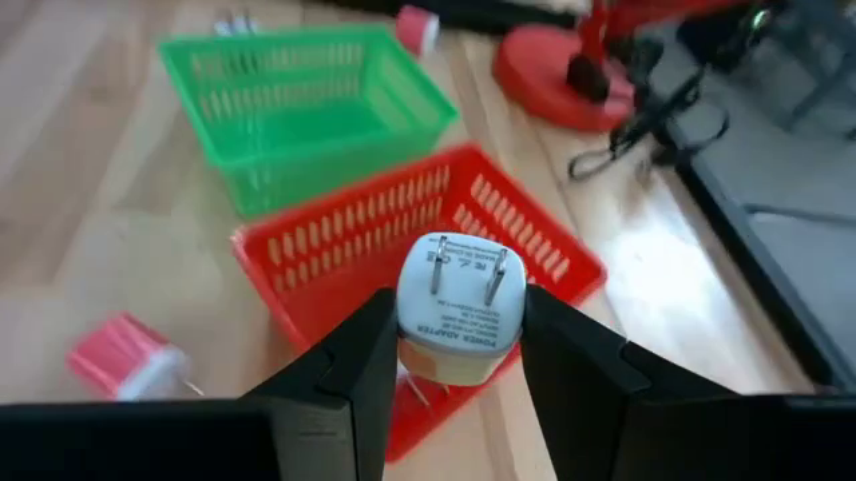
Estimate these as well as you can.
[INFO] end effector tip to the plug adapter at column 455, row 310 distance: 10 mm
